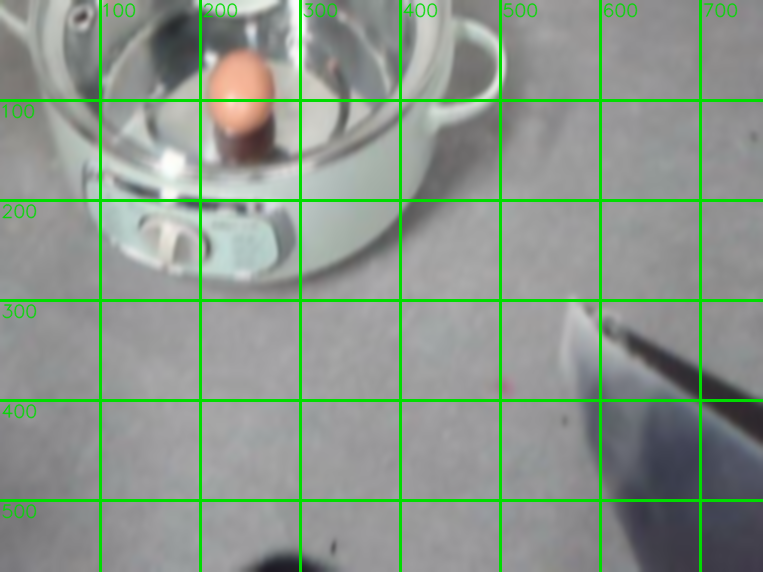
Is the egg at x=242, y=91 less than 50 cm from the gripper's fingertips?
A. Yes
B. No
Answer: A. Yes
